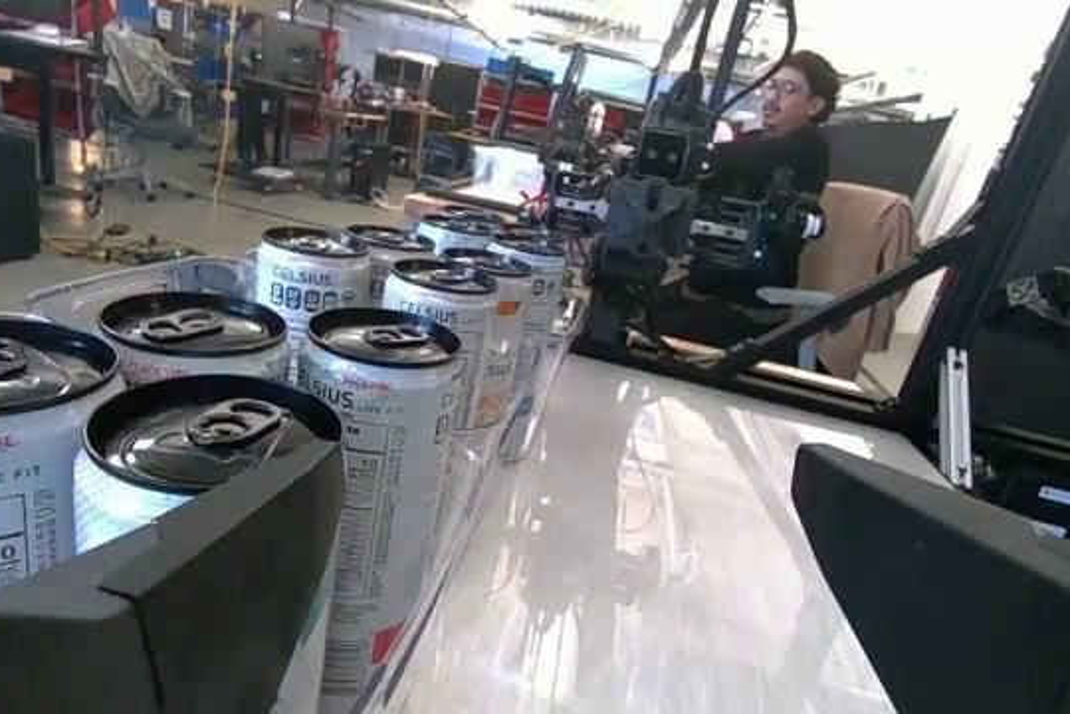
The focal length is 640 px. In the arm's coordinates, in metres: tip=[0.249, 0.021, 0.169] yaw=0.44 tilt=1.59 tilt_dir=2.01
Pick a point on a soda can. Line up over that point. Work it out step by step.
Soda can: pixel (381, 363)
Going straight down, the gripper lands: below the picture
Error right in the picture ≈ -0.052 m
Error up in the picture ≈ 0.100 m
Picture right, in the arm's axes = (cos(yaw), sin(yaw)) = (cos(0.44), sin(0.44)) = (0.905, 0.426)
Picture up, in the arm's axes = (-sin(yaw), cos(yaw)) = (-0.426, 0.905)
Move = error right * picture right + error up * picture up = -0.052 * (0.905, 0.426) + 0.100 * (-0.426, 0.905) = (-0.090, 0.068) m
Goal = tip + move = (0.249, 0.021) + (-0.090, 0.068) = (0.159, 0.089) m
Distance to move = sqrt((-0.090)^2 + 0.068^2) = 0.113 m
Already lined up (within 0.02 m)? 0.113 >= 0.02, so no
